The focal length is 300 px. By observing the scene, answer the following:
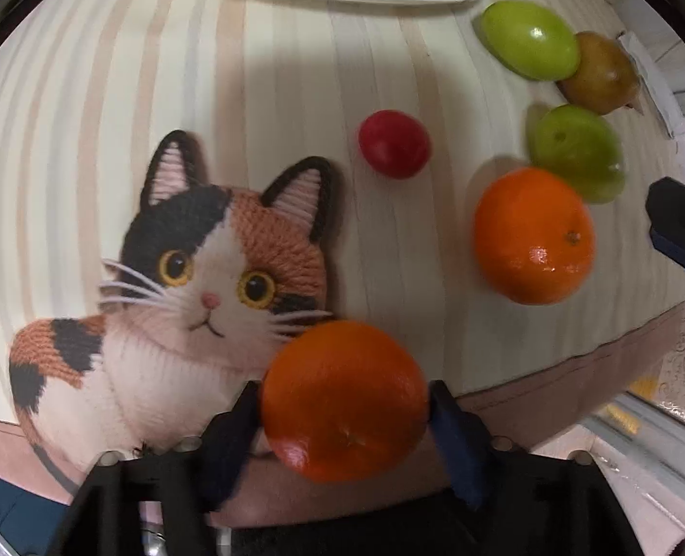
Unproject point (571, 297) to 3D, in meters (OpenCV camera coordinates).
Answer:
(0.137, 0.008, 0.140)

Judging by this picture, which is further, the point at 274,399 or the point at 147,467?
the point at 274,399

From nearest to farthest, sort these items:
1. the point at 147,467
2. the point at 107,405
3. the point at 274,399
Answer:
the point at 147,467
the point at 274,399
the point at 107,405

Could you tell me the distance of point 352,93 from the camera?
11.3cm

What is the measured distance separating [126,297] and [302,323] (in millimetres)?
81

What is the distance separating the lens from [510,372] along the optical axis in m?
0.138

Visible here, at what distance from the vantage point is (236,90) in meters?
0.106

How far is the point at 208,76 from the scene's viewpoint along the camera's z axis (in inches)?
4.06

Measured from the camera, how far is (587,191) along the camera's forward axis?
0.102m

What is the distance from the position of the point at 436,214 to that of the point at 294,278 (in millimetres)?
66

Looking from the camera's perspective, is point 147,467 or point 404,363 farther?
point 404,363

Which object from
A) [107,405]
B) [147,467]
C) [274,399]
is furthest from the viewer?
[107,405]

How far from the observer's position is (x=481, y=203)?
0.116m

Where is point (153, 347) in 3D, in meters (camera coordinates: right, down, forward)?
(-0.084, 0.029, 0.110)

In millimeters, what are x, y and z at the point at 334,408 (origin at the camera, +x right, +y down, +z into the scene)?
(-3, 38, 81)

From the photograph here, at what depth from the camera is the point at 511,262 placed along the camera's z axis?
10.2cm

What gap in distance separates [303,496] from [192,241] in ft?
0.449

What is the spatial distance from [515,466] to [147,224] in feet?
0.514

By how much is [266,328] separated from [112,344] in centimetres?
7.9

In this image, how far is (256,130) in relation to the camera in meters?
0.110

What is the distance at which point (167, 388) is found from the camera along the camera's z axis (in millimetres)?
112
